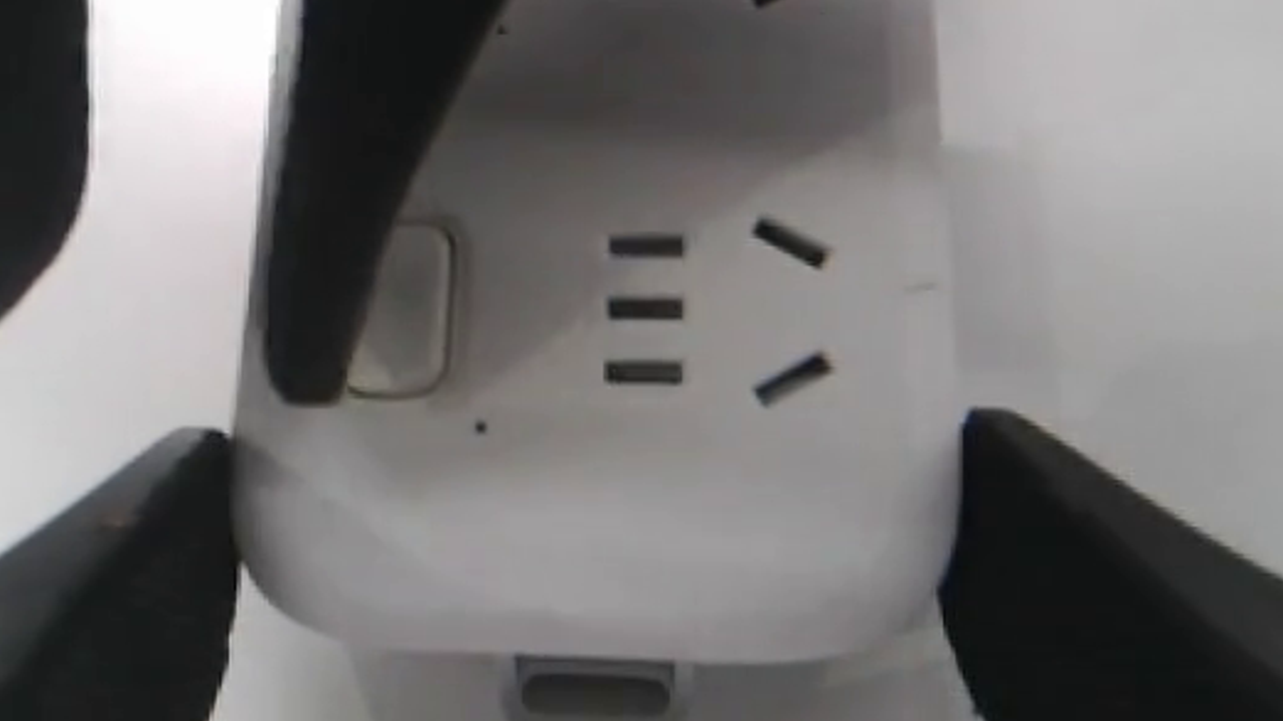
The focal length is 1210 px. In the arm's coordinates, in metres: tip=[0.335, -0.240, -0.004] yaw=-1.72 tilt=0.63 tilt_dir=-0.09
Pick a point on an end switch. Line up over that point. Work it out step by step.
End switch: pixel (417, 308)
Going straight down, the gripper lands at: (596, 558)
Offset right in the picture ≈ -0.017 m
Offset up in the picture ≈ 0.024 m
Picture right, in the arm's axes = (cos(yaw), sin(yaw)) = (cos(-1.72), sin(-1.72)) = (-0.149, -0.989)
Picture up, in the arm's axes = (-sin(yaw), cos(yaw)) = (0.989, -0.149)
Move = offset right · picture right + offset up · picture up = -0.017 · (-0.149, -0.989) + 0.024 · (0.989, -0.149) = (0.026, 0.013) m
New position = tip + move = (0.335, -0.240) + (0.026, 0.013) = (0.361, -0.227) m
Length of the move = √(0.026² + 0.013²) = 0.029 m
Lined up to begin with (within 0.02 m)? 0.029 ≥ 0.02, so no
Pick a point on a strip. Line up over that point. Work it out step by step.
Strip: pixel (609, 515)
Going straight down, the gripper lands at: (596, 558)
Offset right in the picture ≈ 0.001 m
Offset up in the picture ≈ 0.004 m
Picture right, in the arm's axes = (cos(yaw), sin(yaw)) = (cos(-1.72), sin(-1.72)) = (-0.149, -0.989)
Picture up, in the arm's axes = (-sin(yaw), cos(yaw)) = (0.989, -0.149)
Move = offset right · picture right + offset up · picture up = 0.001 · (-0.149, -0.989) + 0.004 · (0.989, -0.149) = (0.004, -0.002) m
New position = tip + move = (0.335, -0.240) + (0.004, -0.002) = (0.339, -0.242) m
Length of the move = √(0.004² + (-0.002)²) = 0.004 m
Lined up to begin with (within 0.02 m)? 0.004 < 0.02, so yes
